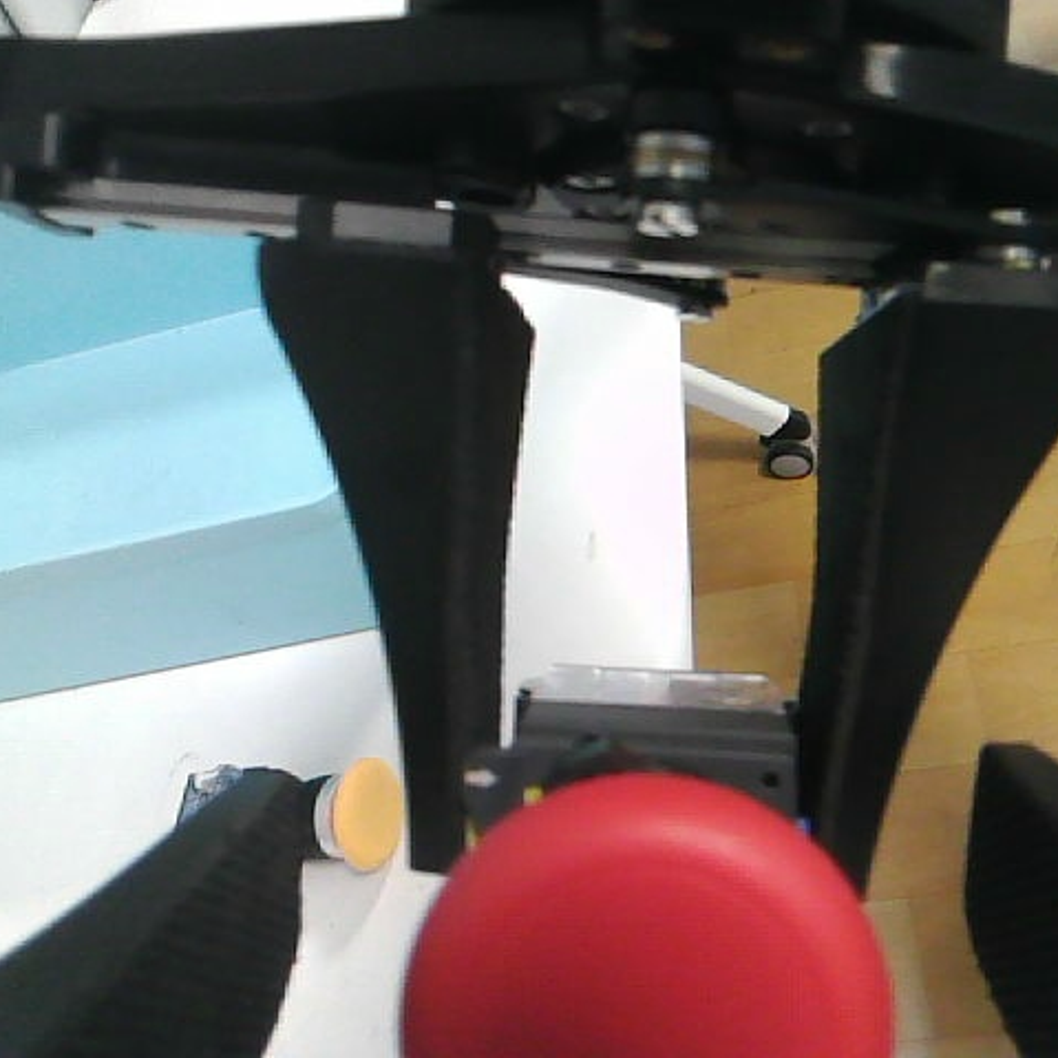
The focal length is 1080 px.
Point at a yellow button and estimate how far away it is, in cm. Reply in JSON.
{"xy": [365, 813], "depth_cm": 38.7}
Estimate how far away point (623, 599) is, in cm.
44.1
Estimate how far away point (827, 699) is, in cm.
12.0
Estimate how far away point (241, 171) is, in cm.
10.8
